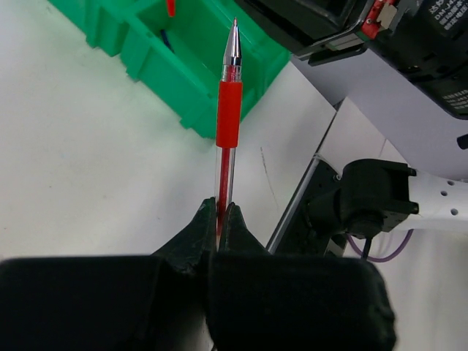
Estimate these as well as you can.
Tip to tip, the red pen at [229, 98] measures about 8.9 cm.
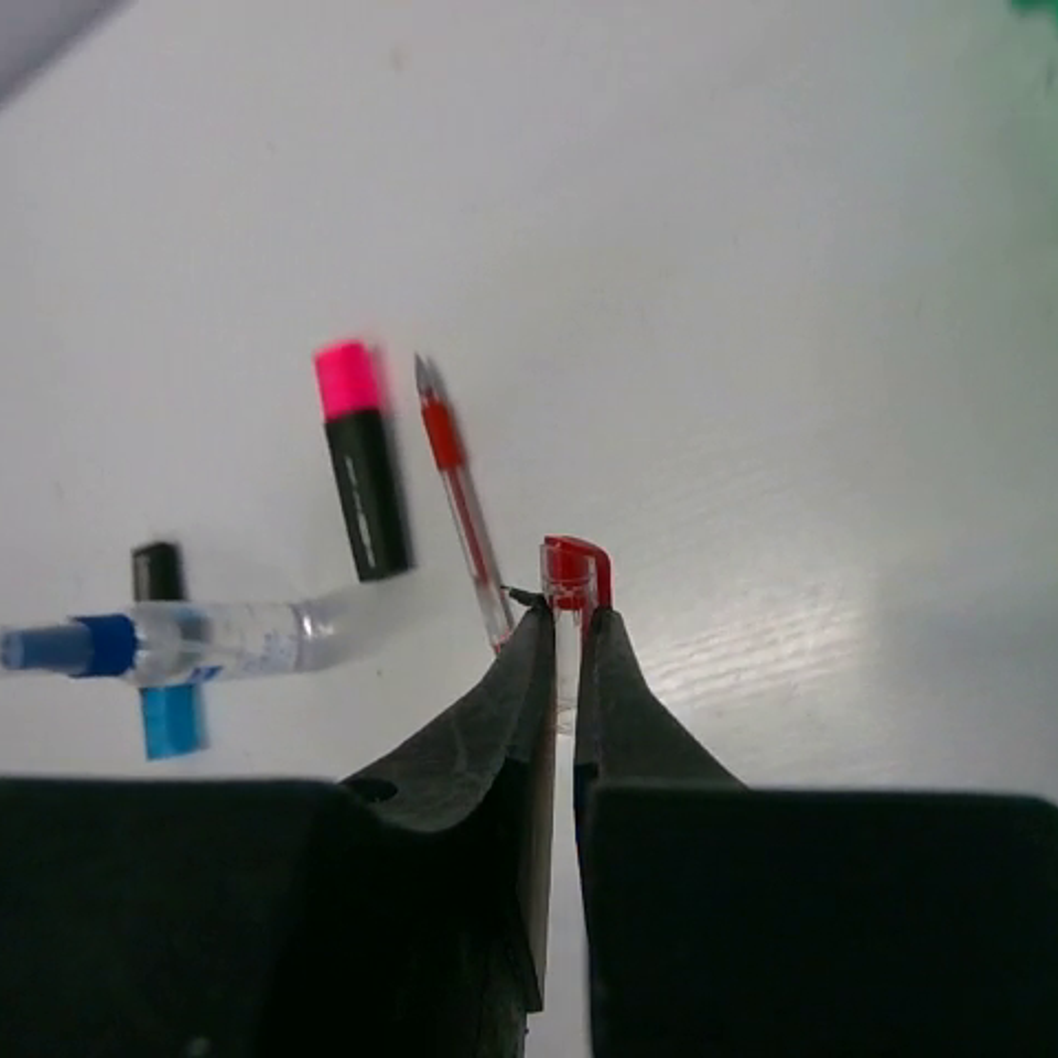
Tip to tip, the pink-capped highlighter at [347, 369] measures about 10.5 cm.
